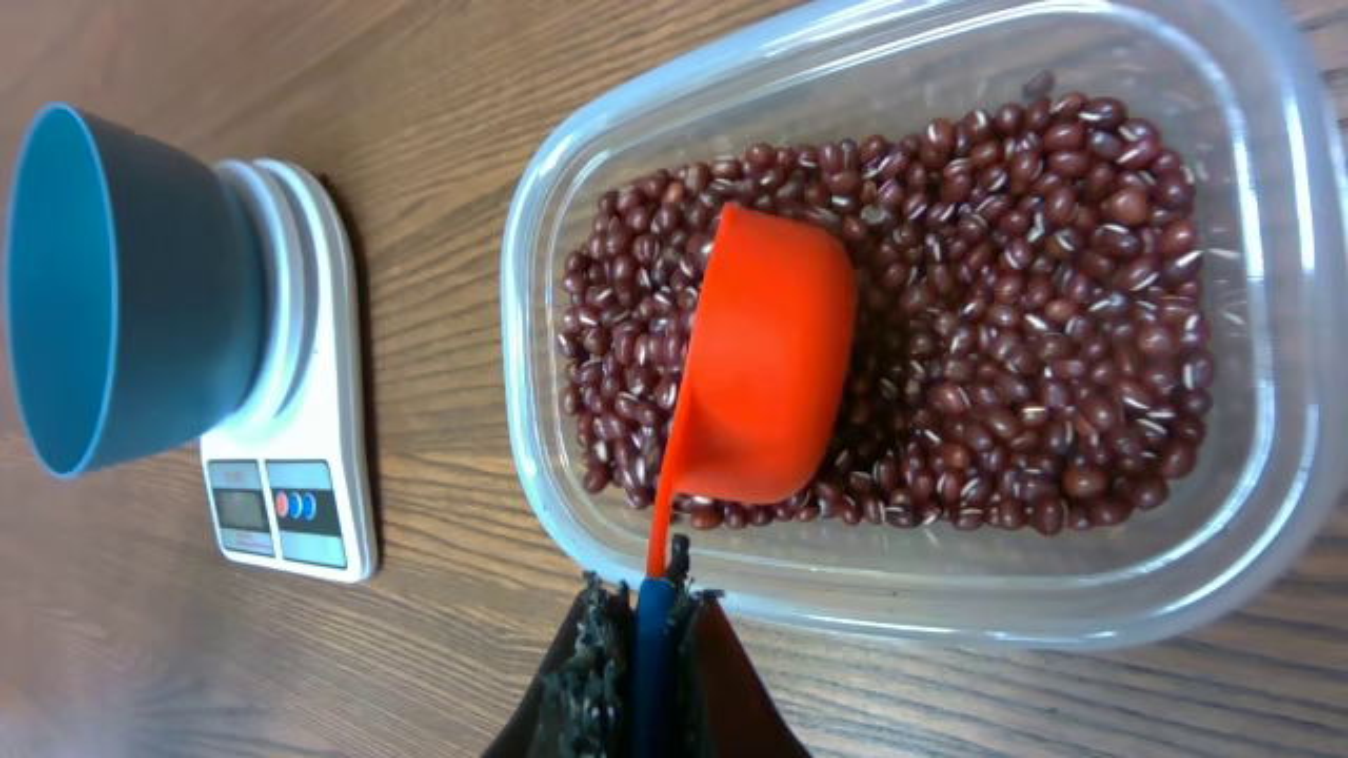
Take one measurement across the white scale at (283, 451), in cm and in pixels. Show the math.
Real span ~ 21.3 cm
Opposite edges: (262, 160), (294, 571)
Apparent span = sqrt((294 - 262)**2 + (571 - 160)**2) = 412 px
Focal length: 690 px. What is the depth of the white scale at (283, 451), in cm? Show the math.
Distance = focal length * real span / apparent span = 690 * 21.3 / 412 = 35.7 cm
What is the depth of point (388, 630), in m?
0.338
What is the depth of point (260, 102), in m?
0.411
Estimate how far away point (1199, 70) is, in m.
0.101
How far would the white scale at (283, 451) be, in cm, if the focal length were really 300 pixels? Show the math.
Distance = focal length * real span / apparent span = 300 * 21.3 / 412 = 15.5 cm
